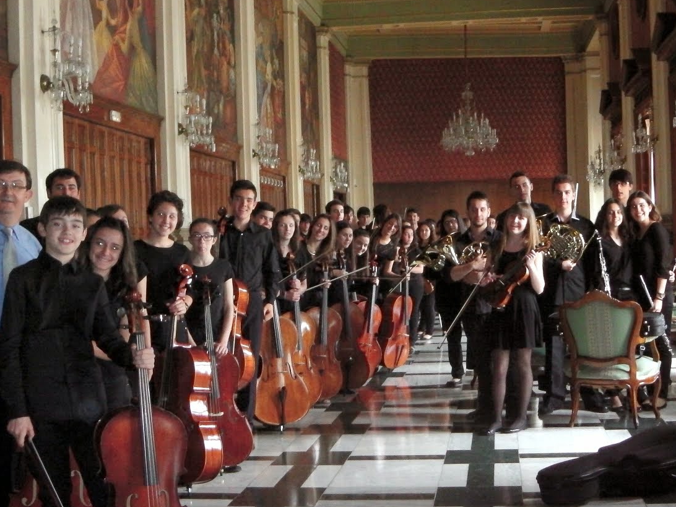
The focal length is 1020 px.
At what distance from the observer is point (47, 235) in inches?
137

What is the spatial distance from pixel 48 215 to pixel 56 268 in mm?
185

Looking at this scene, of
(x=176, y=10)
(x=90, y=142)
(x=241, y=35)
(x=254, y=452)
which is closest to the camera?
(x=254, y=452)

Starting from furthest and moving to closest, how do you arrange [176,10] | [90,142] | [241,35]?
[241,35], [176,10], [90,142]

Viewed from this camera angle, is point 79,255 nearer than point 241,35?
Yes

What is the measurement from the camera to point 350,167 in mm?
23854

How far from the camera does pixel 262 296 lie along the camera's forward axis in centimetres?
633

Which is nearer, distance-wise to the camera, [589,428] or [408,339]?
[589,428]

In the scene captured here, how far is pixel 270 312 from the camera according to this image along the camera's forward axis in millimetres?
6119

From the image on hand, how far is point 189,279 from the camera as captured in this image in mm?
3667

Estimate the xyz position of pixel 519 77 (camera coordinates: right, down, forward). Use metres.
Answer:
(4.28, -4.16, 24.14)

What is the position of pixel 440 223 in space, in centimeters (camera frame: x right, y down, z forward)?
(116, -34, 1153)

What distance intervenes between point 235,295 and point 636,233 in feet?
10.3

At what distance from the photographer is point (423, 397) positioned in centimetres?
816

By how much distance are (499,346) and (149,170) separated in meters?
5.91

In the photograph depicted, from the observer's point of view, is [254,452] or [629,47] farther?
[629,47]

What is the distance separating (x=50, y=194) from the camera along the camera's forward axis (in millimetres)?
5053

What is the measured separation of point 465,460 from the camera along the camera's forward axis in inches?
222

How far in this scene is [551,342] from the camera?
23.4 feet

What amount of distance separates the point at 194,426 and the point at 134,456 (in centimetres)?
107

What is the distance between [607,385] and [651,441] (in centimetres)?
160

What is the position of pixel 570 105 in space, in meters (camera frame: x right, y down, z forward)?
(5.44, -3.46, 23.95)

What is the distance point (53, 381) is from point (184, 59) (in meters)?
8.88
